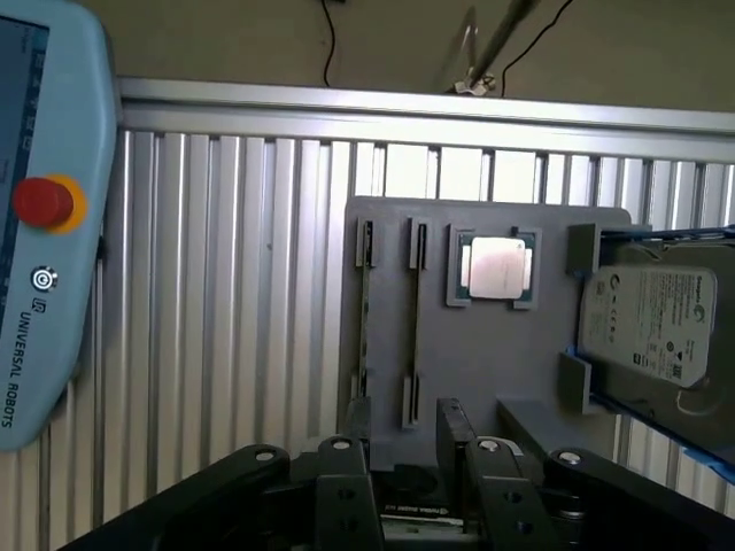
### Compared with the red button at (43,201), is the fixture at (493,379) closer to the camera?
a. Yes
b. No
b

